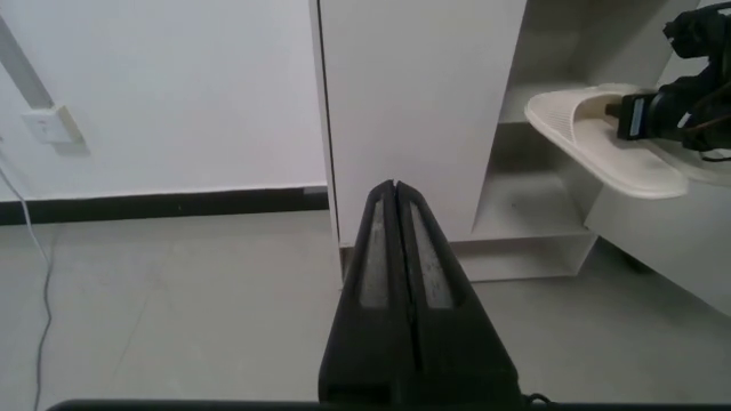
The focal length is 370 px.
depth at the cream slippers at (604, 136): 40.0 cm
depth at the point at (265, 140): 76.8 cm
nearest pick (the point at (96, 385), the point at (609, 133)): The point at (609, 133)
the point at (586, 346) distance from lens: 66.0 cm
